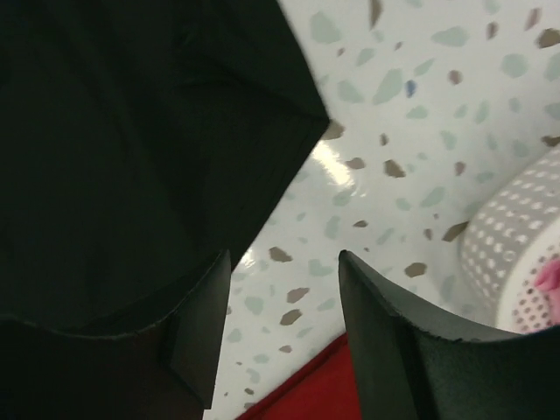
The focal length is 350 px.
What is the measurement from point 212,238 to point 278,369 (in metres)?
0.143

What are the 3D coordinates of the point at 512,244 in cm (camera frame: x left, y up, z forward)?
(-13.9, -1.8, 21.1)

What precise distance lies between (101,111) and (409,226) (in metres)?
0.234

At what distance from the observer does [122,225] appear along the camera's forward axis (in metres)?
0.246

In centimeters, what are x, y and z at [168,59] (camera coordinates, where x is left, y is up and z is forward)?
(7.3, 9.6, 21.0)

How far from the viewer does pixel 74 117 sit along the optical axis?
21.6cm

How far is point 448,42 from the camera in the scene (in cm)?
22.4

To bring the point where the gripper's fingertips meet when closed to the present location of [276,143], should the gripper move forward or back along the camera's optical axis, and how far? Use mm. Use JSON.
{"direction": "forward", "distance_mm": 88}

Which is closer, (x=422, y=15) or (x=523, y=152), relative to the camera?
(x=422, y=15)

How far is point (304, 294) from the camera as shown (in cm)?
28.5

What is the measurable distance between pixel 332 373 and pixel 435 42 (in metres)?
0.266

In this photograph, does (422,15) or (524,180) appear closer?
(422,15)

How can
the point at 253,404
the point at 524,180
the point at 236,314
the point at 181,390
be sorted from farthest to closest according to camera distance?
the point at 253,404
the point at 236,314
the point at 524,180
the point at 181,390

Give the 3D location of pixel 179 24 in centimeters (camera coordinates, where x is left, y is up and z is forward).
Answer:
(6.4, 11.4, 20.3)

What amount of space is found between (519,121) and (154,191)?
0.268 meters

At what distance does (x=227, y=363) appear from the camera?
0.995 ft

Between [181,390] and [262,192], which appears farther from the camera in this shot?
[262,192]

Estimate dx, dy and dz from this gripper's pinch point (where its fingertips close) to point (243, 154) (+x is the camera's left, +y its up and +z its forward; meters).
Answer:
(0.028, 0.060, 0.088)

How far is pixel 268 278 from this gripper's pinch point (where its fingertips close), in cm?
13.1

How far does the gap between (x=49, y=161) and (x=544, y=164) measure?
0.339 meters

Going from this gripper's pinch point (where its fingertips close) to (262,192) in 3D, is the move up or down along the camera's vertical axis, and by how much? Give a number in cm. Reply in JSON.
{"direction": "up", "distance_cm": 3.5}

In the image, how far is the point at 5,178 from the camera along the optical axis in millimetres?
225

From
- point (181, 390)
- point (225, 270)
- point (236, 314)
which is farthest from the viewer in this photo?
point (236, 314)

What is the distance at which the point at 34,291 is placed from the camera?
25.7 centimetres

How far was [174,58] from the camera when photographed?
0.688 ft

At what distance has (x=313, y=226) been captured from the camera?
0.864ft

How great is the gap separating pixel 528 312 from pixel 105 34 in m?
0.304
